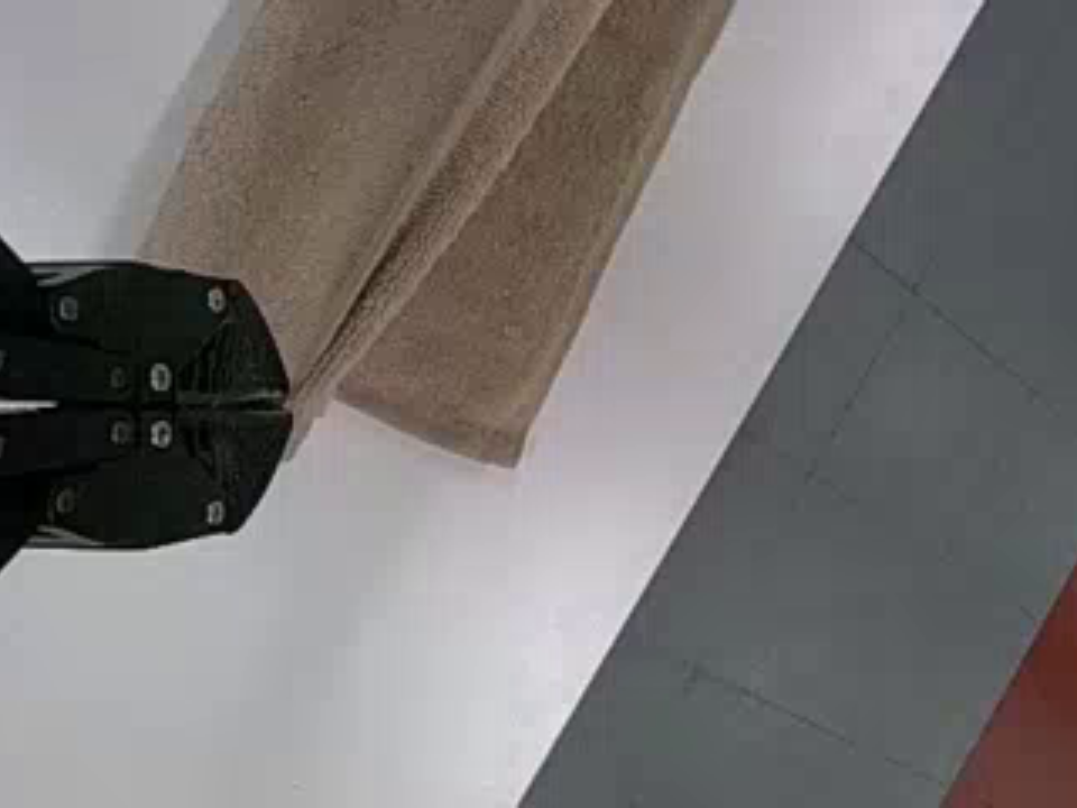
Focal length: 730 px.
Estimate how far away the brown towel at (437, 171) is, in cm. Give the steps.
Actual size ~ 17.1 cm
Endpoints: (229, 74), (607, 251)
Size in pixels = sqrt((607 - 229)**2 + (251 - 74)**2) = 417 px
Distance from the camera = focal length * actual size / size in pixels = 730 * 17.1 / 417 = 29.9 cm
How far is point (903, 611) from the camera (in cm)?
150.0
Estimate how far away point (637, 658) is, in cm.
132.4
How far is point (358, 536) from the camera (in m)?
0.324
